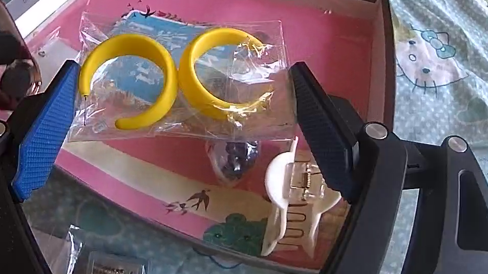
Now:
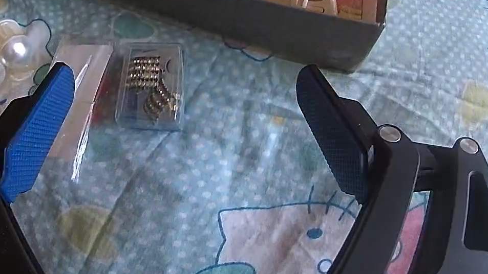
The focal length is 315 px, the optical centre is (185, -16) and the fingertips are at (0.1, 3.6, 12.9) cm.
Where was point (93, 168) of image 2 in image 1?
out of view
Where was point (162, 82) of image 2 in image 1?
out of view
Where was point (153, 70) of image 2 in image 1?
out of view
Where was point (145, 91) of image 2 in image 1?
out of view
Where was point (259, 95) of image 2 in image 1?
out of view
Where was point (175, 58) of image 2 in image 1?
[139, 272]
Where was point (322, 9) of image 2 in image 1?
[299, 248]
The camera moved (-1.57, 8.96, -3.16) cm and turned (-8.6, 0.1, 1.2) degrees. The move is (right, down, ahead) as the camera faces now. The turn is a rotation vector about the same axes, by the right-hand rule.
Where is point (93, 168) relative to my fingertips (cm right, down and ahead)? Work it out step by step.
In image 1: out of view, so can't triangulate
Depth by eye ≈ 13.2 cm
Right of the camera ≈ -4.6 cm
Down from the camera ≈ 9.1 cm
From the fingertips = (right, down, depth) - fingertips = (-4.6, 9.1, 13.2) - (0.1, 3.6, 12.9) = (-4.7, 5.5, 0.3) cm
If I closed now, would that point be between the fingertips? no
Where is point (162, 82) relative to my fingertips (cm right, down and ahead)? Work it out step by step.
In image 1: out of view, so can't triangulate
Depth by eye ≈ 14.8 cm
Right of the camera = (x - centre x) · depth / focal length = (162 - 185) · 14.8 / 315 = -1.1 cm
Down from the camera = (y - centre y) · depth / focal length = (82 - (-16)) · 14.8 / 315 = 4.6 cm
From the fingertips = (right, down, depth) - fingertips = (-1.1, 4.6, 14.8) - (0.1, 3.6, 12.9) = (-1.2, 1.0, 1.9) cm
If I closed now, would that point be between the fingertips? no
